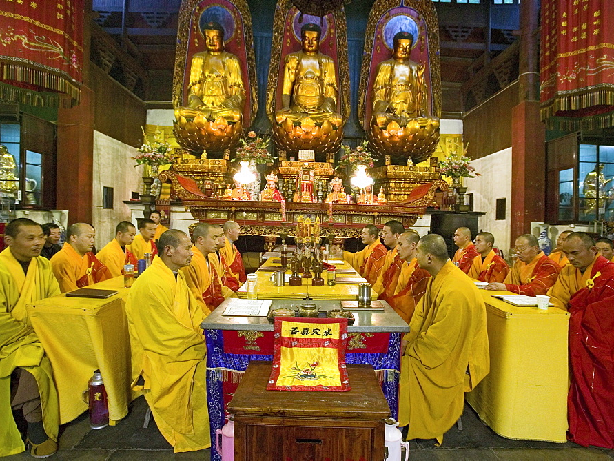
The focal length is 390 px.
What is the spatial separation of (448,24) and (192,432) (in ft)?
39.2

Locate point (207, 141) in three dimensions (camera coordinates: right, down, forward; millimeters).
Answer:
(-2358, -2104, 9366)

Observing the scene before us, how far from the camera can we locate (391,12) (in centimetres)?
1036

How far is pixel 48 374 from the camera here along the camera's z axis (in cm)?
252

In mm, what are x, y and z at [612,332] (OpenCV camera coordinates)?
(2033, 681, 2618)

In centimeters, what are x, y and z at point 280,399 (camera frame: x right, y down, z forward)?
(-12, 75, 175)

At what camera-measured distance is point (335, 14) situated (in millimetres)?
10420

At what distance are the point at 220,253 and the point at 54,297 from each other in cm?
220

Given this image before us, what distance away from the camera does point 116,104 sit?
9786mm

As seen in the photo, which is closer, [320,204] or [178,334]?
[178,334]

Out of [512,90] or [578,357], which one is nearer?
[578,357]

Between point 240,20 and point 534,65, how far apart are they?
23.3 ft

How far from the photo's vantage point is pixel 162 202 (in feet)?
25.6

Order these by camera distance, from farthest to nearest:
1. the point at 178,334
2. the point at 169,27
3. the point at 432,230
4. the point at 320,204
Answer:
the point at 169,27, the point at 432,230, the point at 320,204, the point at 178,334

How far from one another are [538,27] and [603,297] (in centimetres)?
821

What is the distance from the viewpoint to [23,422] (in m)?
2.51

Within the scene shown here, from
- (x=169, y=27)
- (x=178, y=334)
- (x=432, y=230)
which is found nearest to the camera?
(x=178, y=334)

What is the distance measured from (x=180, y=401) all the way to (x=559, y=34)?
20.1 feet

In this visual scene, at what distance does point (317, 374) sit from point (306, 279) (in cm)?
162

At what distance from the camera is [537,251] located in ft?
13.4

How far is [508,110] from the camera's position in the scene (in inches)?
364

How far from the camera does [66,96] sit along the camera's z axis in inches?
226
